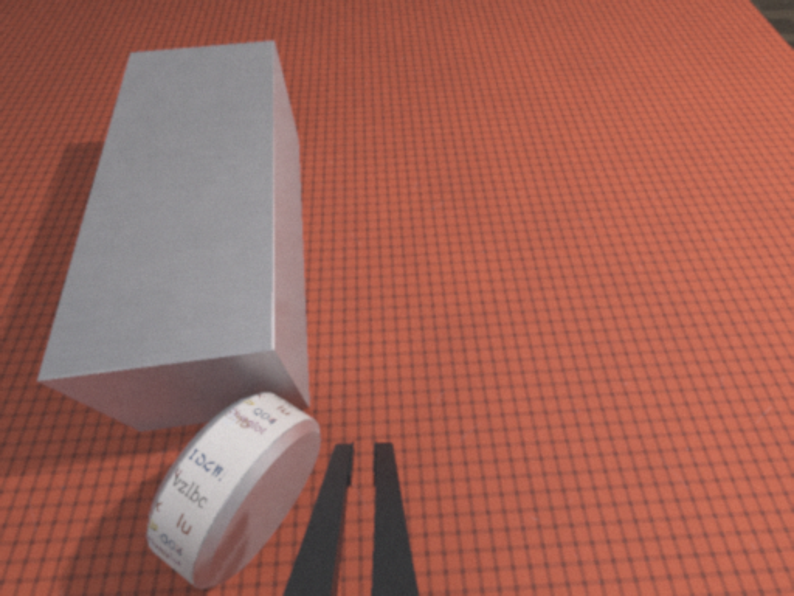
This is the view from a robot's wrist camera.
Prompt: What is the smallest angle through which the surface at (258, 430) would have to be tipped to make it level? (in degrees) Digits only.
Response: 31

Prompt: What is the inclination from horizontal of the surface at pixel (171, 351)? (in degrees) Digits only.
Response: 0

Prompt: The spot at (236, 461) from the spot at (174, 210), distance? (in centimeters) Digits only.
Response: 14

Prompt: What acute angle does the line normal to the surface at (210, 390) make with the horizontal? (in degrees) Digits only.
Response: 0

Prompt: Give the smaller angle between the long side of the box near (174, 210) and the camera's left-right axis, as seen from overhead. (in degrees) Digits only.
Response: 82

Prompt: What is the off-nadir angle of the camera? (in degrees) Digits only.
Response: 30

